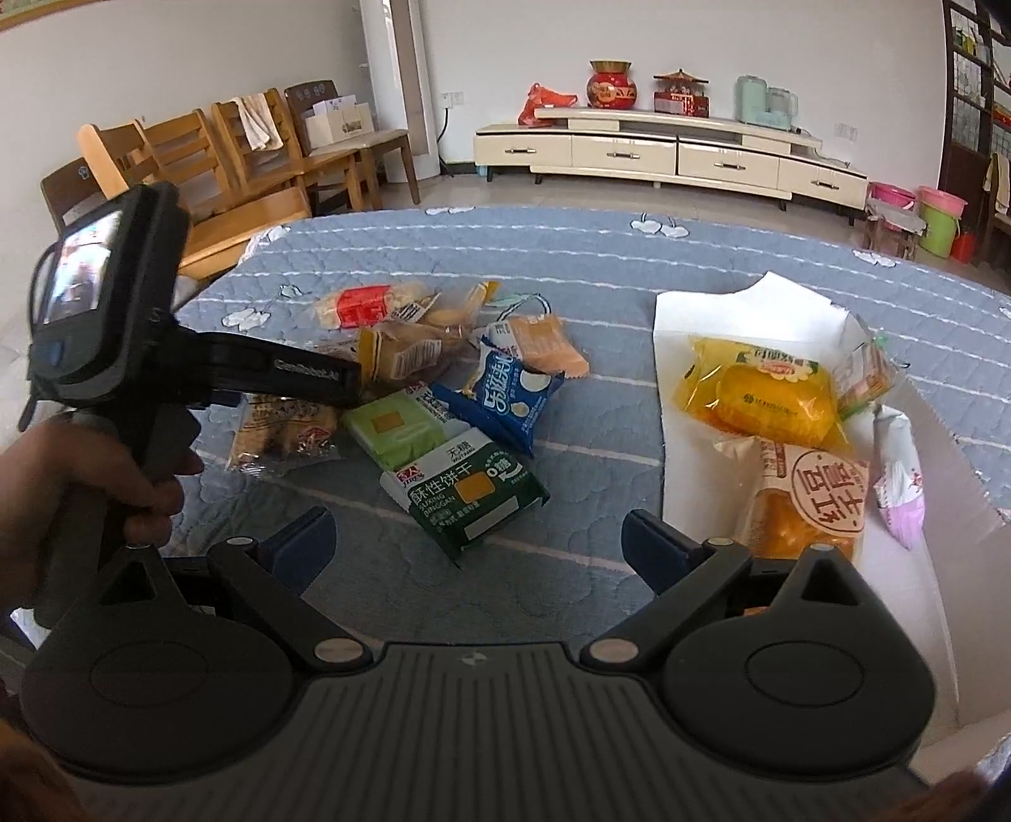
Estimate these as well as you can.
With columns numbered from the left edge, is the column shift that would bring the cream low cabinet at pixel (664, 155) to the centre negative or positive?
Negative.
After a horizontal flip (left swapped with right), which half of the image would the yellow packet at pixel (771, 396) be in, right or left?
Left.
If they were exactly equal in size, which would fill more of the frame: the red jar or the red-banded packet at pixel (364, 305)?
The red-banded packet.
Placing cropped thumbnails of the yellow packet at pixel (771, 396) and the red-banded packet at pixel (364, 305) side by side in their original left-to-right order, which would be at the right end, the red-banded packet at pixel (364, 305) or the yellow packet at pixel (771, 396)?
The yellow packet.
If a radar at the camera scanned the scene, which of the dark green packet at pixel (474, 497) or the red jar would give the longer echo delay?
The red jar.
